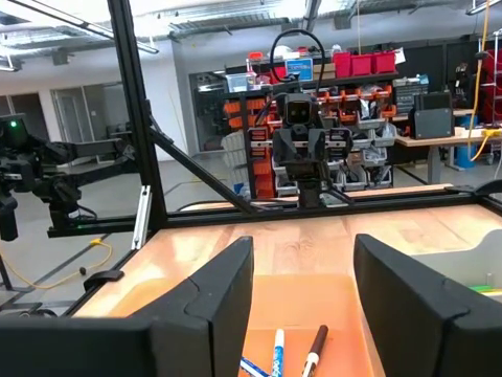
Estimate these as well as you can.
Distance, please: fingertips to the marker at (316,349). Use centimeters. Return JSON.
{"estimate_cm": 27.9}
